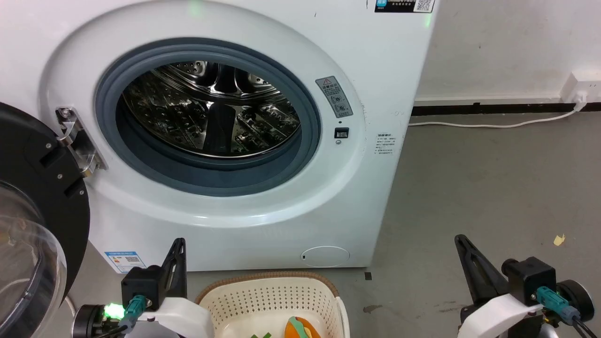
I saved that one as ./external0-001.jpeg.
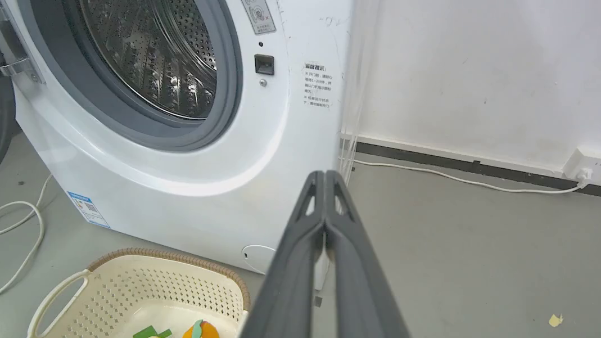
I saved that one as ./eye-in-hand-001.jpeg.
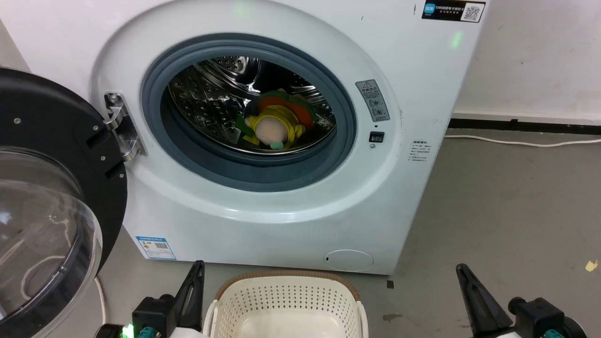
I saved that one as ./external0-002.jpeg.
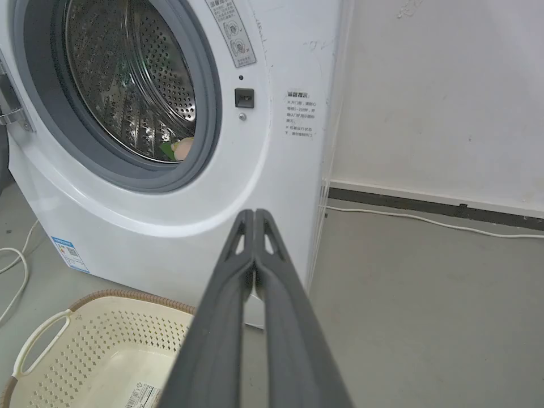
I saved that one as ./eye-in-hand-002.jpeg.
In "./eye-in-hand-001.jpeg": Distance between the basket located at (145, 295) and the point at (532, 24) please Approximately 106.4 centimeters.
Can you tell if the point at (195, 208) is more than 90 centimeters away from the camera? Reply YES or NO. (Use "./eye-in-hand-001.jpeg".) NO.
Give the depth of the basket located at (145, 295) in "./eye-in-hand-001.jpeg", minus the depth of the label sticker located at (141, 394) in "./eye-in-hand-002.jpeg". 9.4 centimeters.
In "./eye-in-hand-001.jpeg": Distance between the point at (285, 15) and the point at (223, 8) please Approximately 8.3 centimeters.
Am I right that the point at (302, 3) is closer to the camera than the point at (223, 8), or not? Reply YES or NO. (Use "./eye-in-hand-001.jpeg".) YES.
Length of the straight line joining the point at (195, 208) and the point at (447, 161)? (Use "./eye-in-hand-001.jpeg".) Approximately 77.9 centimeters.
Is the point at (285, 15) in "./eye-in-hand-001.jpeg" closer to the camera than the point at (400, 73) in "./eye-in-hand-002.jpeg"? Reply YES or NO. YES.
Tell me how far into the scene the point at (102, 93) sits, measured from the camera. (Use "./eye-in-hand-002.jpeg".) Approximately 52.6 centimeters.
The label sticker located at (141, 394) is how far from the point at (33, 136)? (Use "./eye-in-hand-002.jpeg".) Approximately 51.2 centimeters.
